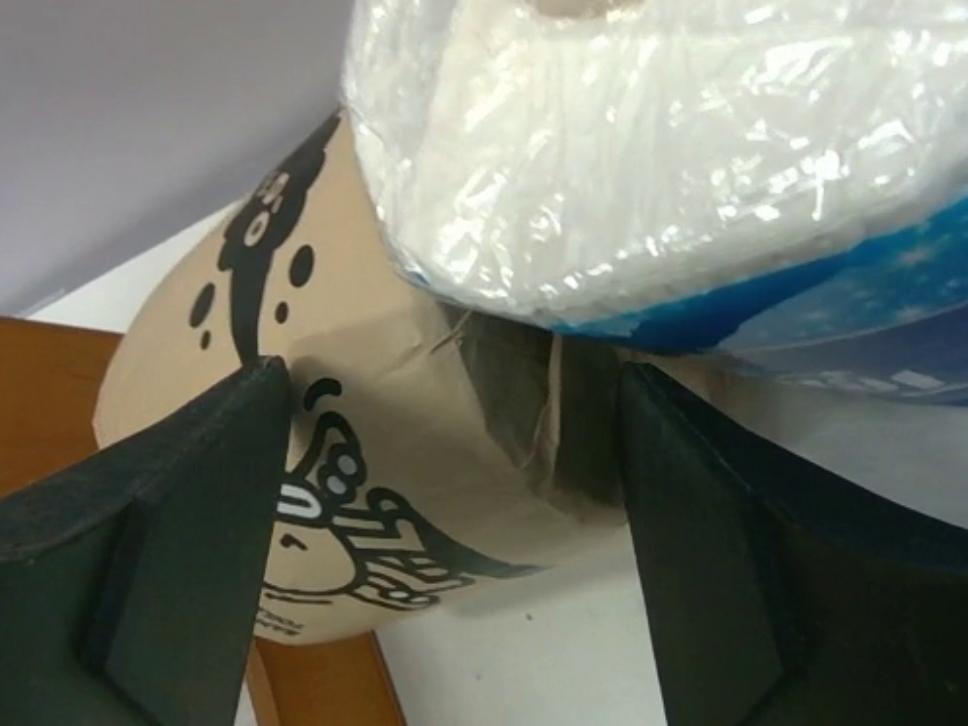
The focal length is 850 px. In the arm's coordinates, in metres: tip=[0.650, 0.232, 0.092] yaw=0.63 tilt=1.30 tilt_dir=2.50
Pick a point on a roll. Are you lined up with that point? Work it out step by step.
Roll: pixel (822, 73)
Going straight down, the gripper lands at: (450, 375)
Error right in the picture ≈ 0.083 m
Error up in the picture ≈ 0.012 m
Picture right, in the arm's axes = (cos(yaw), sin(yaw)) = (cos(0.63), sin(0.63)) = (0.808, 0.589)
Picture up, in the arm's axes = (-sin(yaw), cos(yaw)) = (-0.589, 0.808)
Move = error right × picture right + error up × picture up = 0.083 × (0.808, 0.589) + 0.012 × (-0.589, 0.808) = (0.060, 0.059) m
New position = tip + move = (0.650, 0.232) + (0.060, 0.059) = (0.710, 0.291) m
Length of the move = √(0.060² + 0.059²) = 0.084 m
Lined up (within 0.02 m)? 0.084 ≥ 0.02, so no
